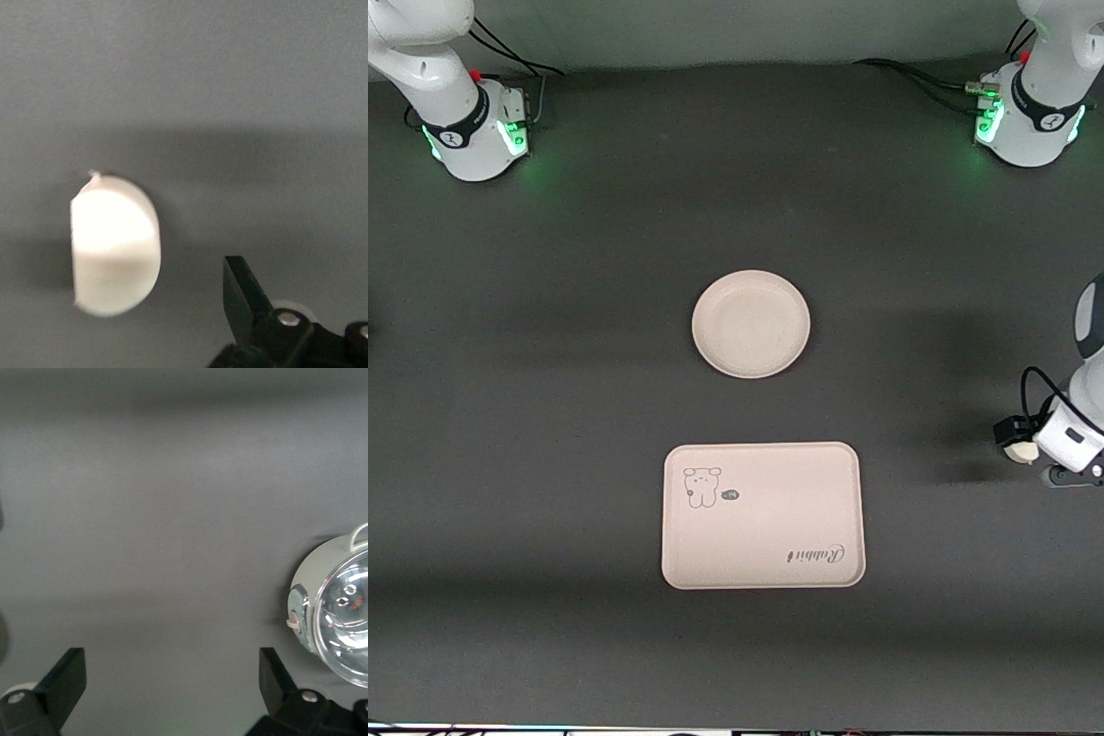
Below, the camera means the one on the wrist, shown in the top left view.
How far is the bun near (113, 251) from the end of the gripper fingers? (in inches) Answer in a sentence.
=> Measured at the fingertips, my distance to the bun near (113, 251) is 0.9 inches.
